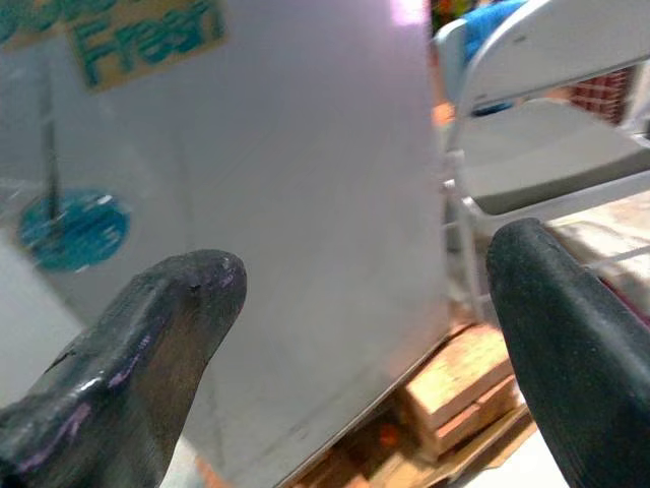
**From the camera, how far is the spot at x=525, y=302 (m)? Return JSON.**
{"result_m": 0.083}

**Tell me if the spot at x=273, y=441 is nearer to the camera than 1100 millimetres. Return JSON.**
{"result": true}

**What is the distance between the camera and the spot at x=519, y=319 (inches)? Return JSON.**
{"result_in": 3.4}

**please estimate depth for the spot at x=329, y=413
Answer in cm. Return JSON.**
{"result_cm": 62.2}

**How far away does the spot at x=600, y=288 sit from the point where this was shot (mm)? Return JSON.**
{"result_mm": 70}

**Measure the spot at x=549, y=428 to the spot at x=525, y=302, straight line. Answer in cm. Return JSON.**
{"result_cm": 2.3}

